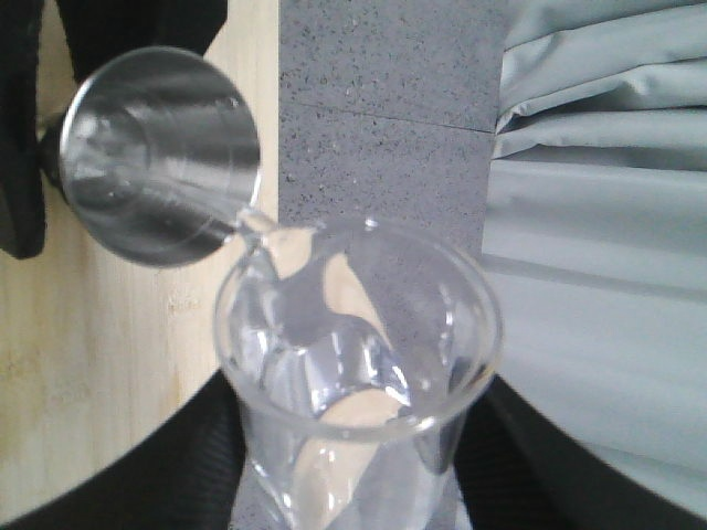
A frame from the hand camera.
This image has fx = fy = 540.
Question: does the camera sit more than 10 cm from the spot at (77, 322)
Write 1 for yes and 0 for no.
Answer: 1

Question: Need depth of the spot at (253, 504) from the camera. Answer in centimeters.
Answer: 37.6 cm

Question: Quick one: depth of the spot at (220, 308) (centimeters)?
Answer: 12.1 cm

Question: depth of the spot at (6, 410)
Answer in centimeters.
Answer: 22.4 cm

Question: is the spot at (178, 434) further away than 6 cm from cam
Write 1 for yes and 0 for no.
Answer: 1

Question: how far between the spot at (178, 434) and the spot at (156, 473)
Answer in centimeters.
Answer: 1.0 cm

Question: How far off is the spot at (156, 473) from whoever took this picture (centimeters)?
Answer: 7.4 cm

